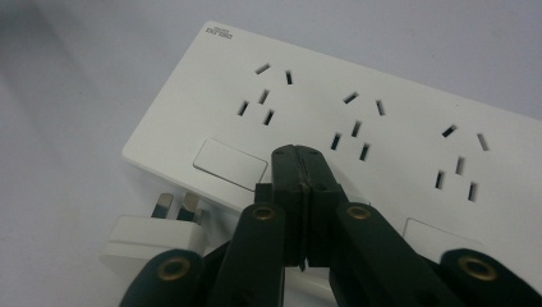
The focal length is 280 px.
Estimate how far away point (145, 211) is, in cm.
13.7
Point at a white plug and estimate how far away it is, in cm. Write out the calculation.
Location: (143, 237)
Opposite edges: (101, 253), (200, 218)
Apparent size = √((200 - 101)² + (253 - 218)²) = 105 px
Actual size ≈ 3.9 cm
Depth = focal length × actual size / apparent size = 280 × 3.9 / 105 = 10.4 cm
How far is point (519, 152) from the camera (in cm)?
11.3
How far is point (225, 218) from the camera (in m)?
0.134
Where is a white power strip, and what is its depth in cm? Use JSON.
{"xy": [433, 155], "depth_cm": 11.4}
